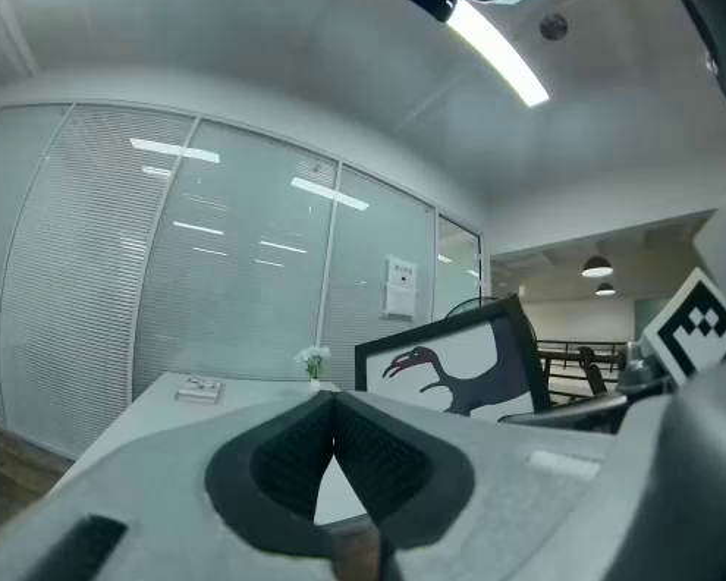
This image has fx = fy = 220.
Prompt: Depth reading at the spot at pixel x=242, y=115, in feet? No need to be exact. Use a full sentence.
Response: In this image, the depth of the spot at pixel x=242, y=115 is roughly 4 ft.

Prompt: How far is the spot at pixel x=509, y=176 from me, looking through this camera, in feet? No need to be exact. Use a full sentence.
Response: The camera is separated from the spot at pixel x=509, y=176 by 9 ft.

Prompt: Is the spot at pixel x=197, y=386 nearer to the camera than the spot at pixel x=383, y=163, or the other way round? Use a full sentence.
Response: Of the two, the spot at pixel x=383, y=163 and the spot at pixel x=197, y=386, the one nearest the camera is the spot at pixel x=197, y=386.

